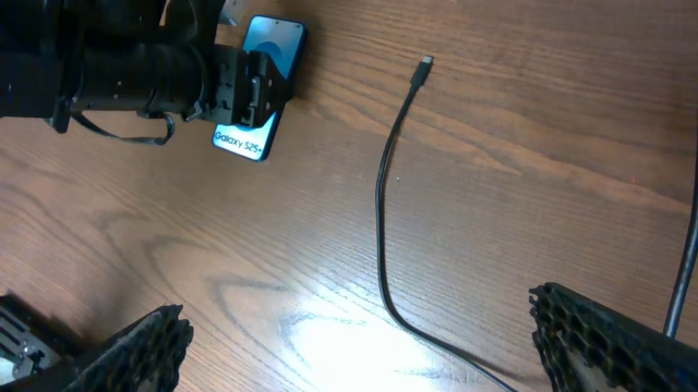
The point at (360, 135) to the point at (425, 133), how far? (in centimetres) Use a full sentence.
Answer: The straight-line distance between the point at (360, 135) and the point at (425, 133) is 6.5 cm.
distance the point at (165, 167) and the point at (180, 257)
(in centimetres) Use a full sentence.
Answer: The direct distance between the point at (165, 167) and the point at (180, 257) works out to 11.4 cm.
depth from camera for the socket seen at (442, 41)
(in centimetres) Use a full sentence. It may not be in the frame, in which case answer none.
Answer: none
